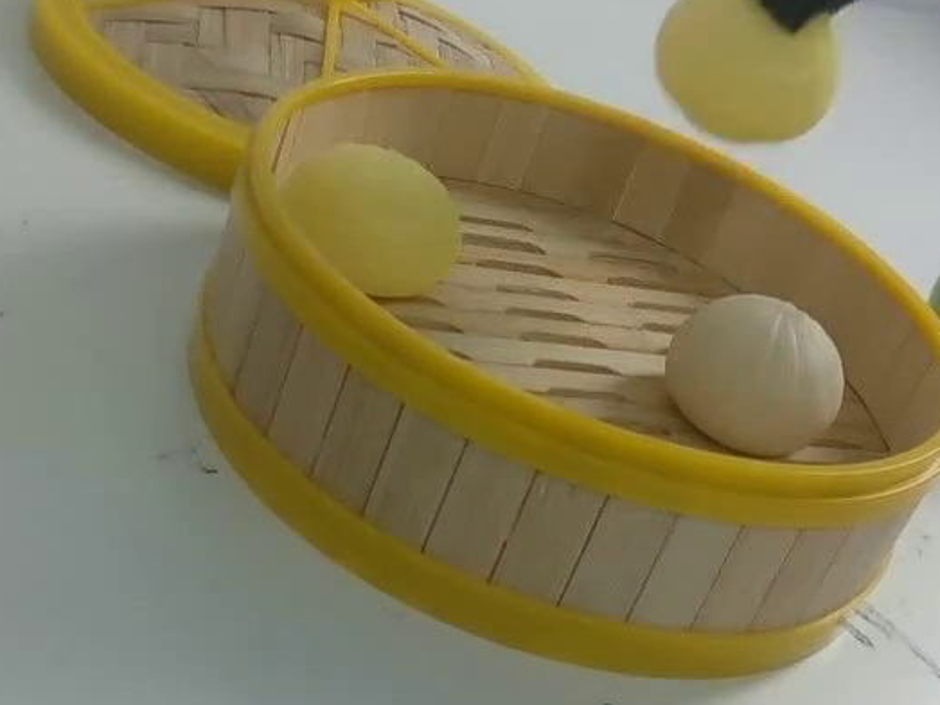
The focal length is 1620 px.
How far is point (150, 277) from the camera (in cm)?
50.8
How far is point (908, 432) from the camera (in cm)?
47.5
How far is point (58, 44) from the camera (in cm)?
58.9
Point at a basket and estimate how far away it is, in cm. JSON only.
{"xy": [448, 423], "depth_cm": 39.2}
